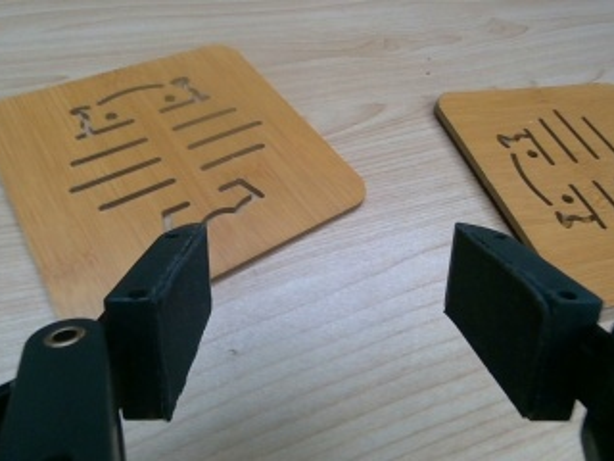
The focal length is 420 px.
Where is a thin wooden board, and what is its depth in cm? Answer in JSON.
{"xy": [162, 145], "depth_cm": 20.2}
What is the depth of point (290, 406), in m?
0.140
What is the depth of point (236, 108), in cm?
22.3
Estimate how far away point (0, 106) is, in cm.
20.4
